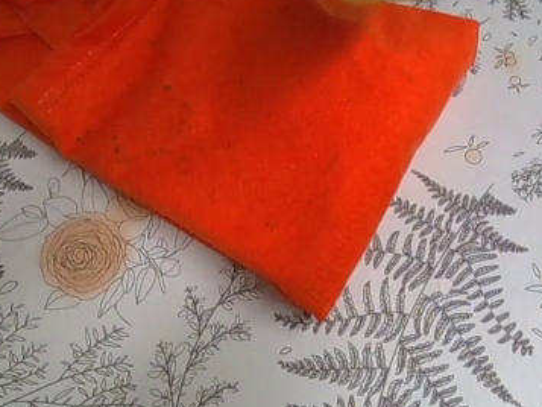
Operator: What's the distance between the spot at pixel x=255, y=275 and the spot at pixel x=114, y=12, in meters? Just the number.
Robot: 0.152
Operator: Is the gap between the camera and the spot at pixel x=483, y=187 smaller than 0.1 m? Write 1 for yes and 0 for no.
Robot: 0
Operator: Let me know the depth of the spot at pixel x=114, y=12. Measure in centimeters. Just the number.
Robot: 29.7
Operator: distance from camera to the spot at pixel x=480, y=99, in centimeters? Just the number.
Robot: 30.2
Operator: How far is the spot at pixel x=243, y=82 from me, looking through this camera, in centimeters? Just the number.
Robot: 28.8
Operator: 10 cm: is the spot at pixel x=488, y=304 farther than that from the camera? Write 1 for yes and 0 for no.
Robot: 1
